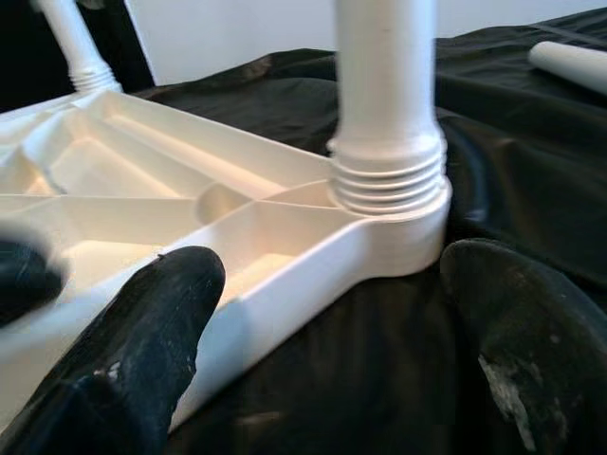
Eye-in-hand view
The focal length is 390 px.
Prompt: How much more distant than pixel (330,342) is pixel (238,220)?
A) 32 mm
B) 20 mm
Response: A) 32 mm

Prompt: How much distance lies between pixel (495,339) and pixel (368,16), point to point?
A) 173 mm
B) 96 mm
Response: B) 96 mm

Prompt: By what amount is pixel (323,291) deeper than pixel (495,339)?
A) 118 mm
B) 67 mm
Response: B) 67 mm

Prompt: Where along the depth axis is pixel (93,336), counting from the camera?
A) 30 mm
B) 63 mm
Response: B) 63 mm

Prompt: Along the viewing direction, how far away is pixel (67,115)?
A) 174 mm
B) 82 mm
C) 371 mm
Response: C) 371 mm

